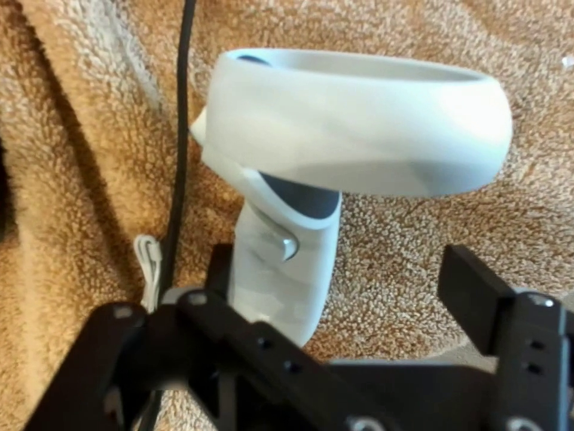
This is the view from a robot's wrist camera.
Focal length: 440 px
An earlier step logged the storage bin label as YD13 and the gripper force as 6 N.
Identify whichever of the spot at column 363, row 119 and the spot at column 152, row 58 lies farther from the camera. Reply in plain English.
the spot at column 152, row 58
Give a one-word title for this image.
Controller
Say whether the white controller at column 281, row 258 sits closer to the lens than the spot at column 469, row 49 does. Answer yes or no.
Yes.
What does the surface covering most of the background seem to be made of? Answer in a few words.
Fluffy, textured fabric
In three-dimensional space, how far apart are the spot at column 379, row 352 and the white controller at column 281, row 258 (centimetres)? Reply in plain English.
9.8cm or so.
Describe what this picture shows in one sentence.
A white VR-style controller with a ring lies on a fuzzy tan towel or blanket beside some cables, with dark gripper parts in the foreground.
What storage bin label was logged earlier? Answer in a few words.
YD13
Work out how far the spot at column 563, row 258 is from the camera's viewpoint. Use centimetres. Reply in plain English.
Its depth is about 23.7cm.
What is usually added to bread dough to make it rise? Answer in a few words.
Yeast
